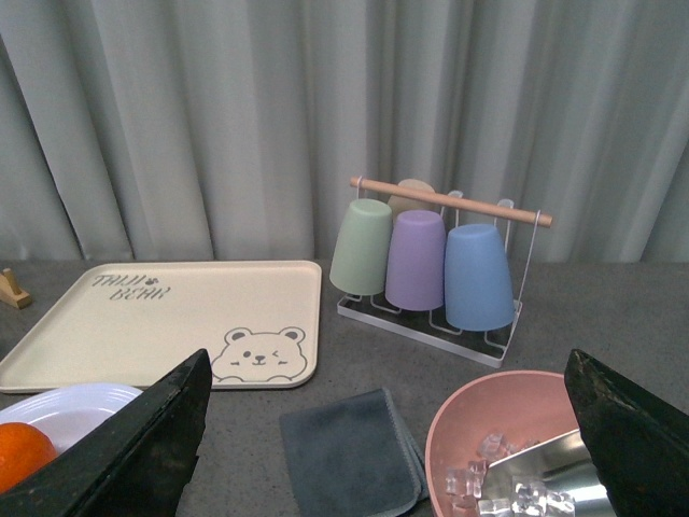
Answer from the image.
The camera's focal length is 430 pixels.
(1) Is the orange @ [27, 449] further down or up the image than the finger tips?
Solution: The orange @ [27, 449] is further down in the image.
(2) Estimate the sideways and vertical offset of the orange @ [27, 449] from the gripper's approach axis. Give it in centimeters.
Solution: Shift 27.4 cm to the left and 24.3 cm down.
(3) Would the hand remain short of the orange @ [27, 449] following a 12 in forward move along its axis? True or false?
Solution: false
